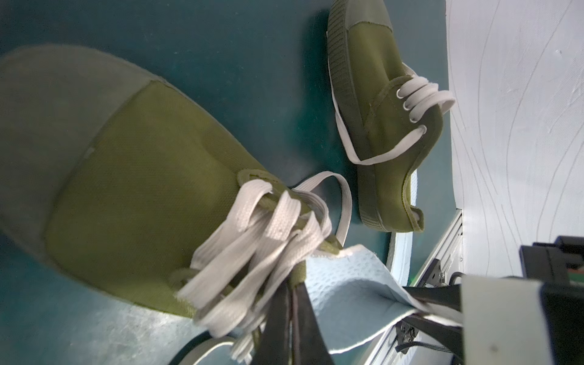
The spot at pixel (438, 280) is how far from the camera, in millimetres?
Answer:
462
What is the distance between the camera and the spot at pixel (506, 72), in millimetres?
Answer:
425
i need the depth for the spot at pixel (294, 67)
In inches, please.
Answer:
7.5
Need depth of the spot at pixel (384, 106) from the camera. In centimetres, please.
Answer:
19.1
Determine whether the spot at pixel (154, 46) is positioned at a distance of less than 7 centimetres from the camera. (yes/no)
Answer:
No
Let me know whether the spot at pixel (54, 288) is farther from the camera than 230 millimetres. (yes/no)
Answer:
No
